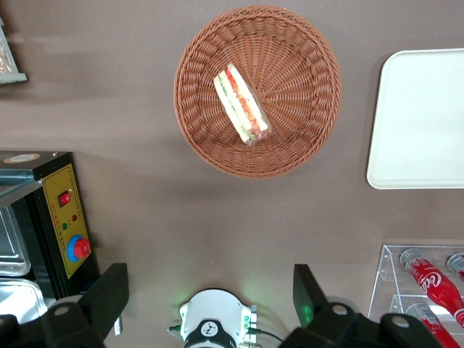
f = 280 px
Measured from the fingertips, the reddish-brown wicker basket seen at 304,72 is 17.5 inches away.
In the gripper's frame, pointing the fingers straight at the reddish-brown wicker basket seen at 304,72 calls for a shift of 5.6 inches to the right and 7.2 inches up.
